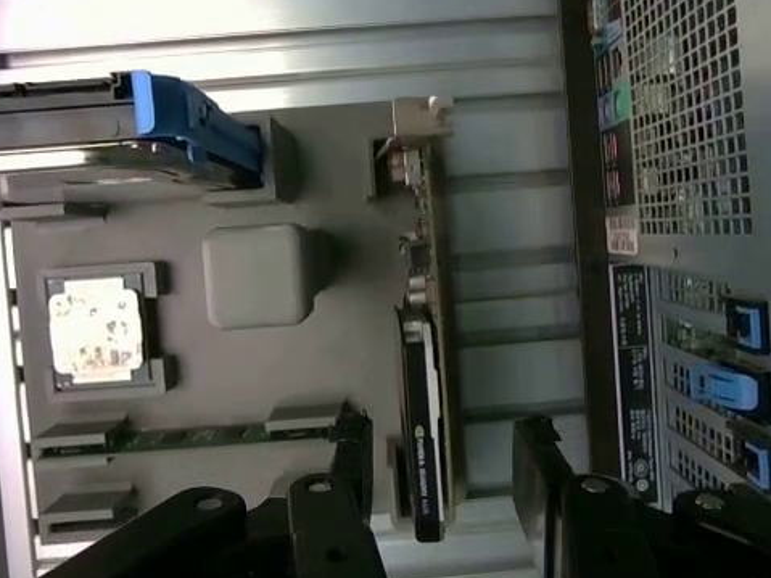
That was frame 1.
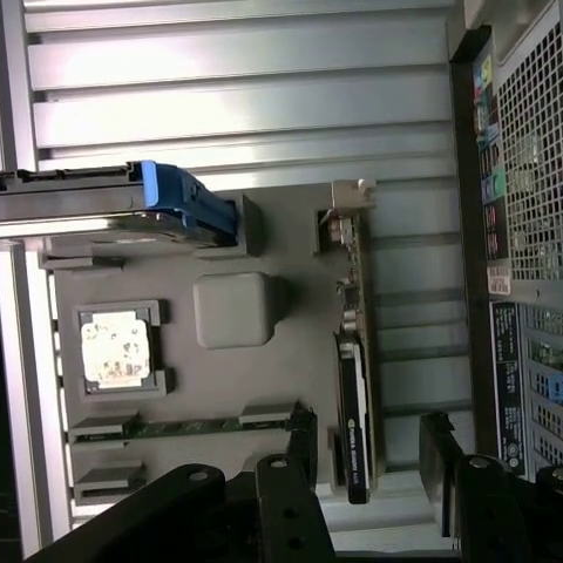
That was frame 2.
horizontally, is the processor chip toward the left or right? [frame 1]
left
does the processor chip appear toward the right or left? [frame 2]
left
